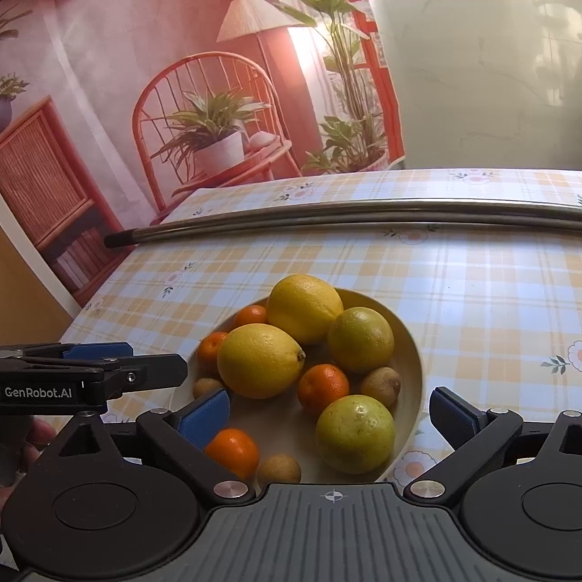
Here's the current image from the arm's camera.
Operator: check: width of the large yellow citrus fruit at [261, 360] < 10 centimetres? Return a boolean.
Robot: true
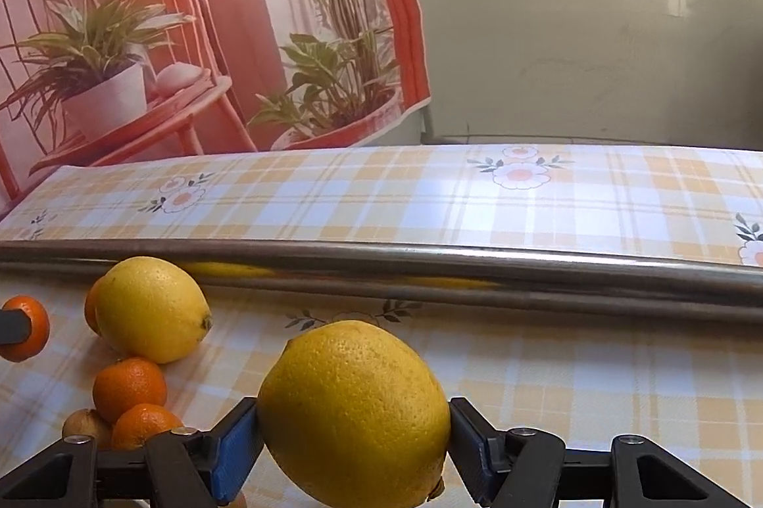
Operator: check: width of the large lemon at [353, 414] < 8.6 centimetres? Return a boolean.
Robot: true
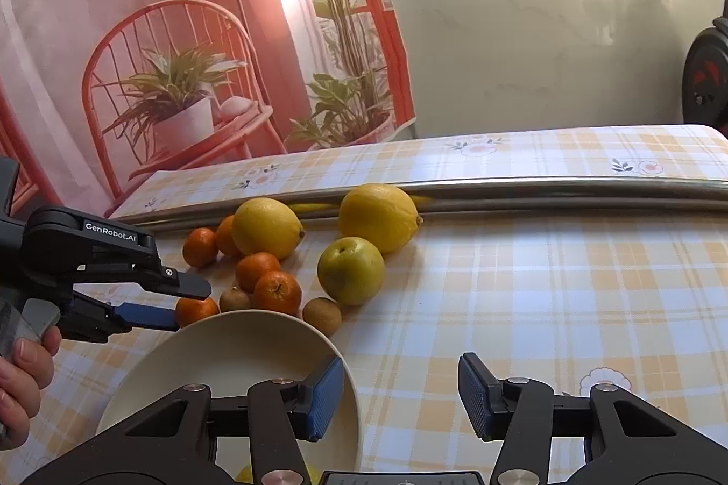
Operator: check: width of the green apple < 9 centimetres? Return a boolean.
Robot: true
